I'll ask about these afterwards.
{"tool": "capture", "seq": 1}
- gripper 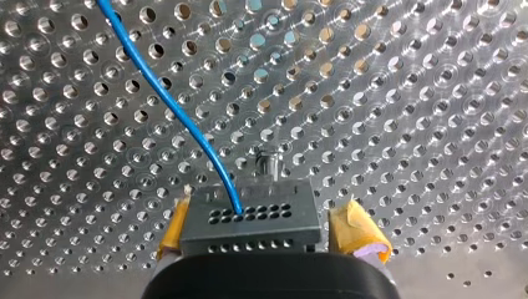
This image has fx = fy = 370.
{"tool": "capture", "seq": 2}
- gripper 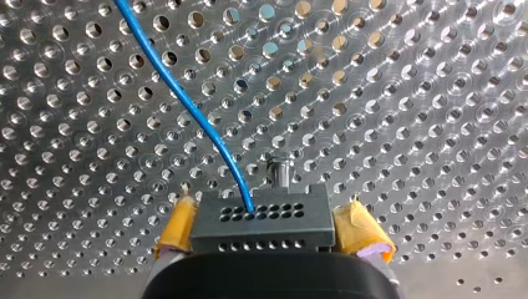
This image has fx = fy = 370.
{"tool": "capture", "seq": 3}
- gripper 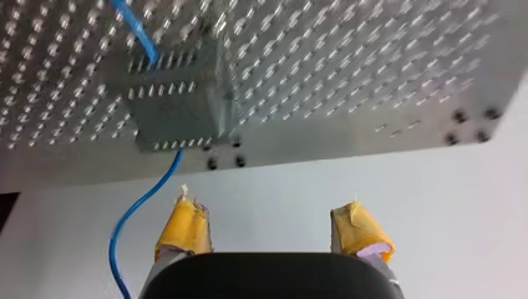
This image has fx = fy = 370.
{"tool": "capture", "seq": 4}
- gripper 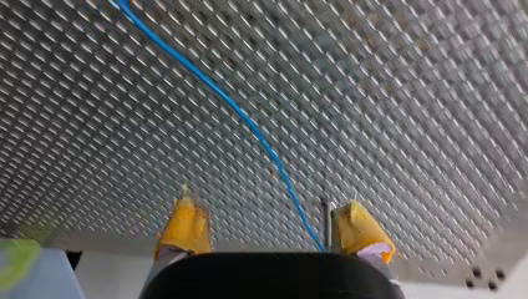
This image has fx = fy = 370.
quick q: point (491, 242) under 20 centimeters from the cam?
no
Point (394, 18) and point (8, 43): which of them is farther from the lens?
point (8, 43)
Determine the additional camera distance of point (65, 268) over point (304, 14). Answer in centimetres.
37 centimeters
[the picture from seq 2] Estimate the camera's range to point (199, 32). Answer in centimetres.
22 centimeters
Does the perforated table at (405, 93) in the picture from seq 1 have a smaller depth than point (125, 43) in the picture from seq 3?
yes
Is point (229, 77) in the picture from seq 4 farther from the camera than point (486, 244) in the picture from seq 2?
yes
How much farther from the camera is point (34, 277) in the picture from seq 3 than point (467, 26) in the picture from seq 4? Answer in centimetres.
24 centimeters
